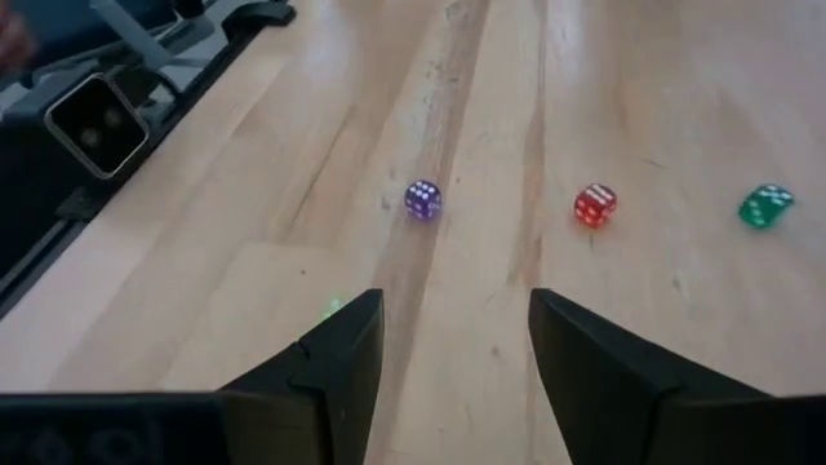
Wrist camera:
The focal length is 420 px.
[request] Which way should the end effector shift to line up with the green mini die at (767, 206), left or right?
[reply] right
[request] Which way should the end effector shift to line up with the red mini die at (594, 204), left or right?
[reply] right
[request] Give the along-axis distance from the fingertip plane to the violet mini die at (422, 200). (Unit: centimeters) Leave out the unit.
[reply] 9.7
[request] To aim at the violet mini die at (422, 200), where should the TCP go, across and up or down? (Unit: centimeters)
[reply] 0.7 to the left, 0.0 up
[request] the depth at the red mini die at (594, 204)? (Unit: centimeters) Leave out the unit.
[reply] 19.1
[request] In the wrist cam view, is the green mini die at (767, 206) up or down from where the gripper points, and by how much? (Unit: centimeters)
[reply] 0.3 up
